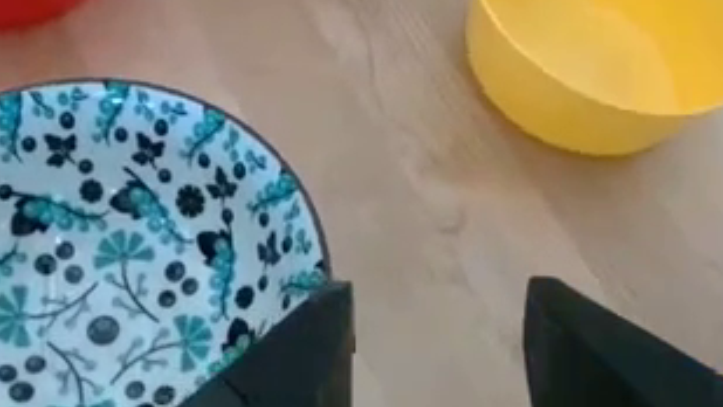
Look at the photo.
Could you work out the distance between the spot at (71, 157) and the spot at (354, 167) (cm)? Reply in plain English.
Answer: Looks like 10.2 cm.
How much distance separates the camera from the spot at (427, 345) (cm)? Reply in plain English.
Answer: Around 25.3 cm.
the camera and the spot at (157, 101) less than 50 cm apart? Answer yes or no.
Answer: yes
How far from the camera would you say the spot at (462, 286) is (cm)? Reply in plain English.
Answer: 26.7 cm from the camera.
